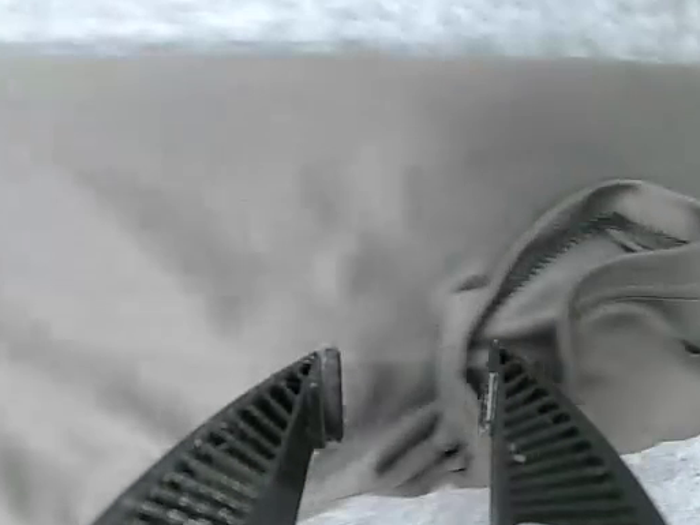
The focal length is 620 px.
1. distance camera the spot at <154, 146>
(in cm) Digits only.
18.9
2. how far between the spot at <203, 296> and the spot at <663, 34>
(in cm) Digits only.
15.7
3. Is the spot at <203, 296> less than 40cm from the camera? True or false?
true
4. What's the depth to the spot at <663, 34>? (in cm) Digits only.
18.7
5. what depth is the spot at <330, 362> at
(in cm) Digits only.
11.2
